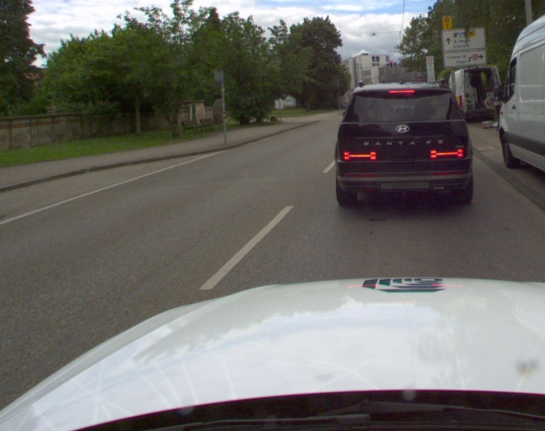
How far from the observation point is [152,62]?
23.8 m

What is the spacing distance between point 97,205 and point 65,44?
87.8 ft

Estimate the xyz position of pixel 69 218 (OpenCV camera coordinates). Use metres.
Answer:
(-2.88, -0.06, 8.51)

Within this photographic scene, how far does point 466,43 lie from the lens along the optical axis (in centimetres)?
2023

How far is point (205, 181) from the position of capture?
10716mm

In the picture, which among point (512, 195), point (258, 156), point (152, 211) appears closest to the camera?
point (512, 195)

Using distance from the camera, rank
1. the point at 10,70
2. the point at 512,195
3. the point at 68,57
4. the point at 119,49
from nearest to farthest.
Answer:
the point at 512,195 → the point at 119,49 → the point at 68,57 → the point at 10,70

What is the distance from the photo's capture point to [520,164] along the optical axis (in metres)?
8.89

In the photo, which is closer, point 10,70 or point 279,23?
point 279,23

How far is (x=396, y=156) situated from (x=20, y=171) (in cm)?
1244

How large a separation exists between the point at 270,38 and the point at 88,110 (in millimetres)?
12660

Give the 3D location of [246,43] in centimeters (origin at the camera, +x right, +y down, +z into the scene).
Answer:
(-172, -1092, 3192)

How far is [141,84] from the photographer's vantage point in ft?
76.9

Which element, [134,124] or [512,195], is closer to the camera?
[512,195]

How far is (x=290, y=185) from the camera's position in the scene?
8.80 metres

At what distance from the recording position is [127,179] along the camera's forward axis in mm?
12840

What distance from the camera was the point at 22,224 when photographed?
338 inches

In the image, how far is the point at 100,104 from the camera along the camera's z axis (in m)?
29.5

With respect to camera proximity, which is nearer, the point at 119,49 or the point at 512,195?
the point at 512,195

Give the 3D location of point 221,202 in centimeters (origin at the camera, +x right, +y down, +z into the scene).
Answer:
(-71, -24, 808)

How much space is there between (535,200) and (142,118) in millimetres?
31032

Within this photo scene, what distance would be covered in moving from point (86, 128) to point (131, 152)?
1004cm

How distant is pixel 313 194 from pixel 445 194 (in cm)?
245
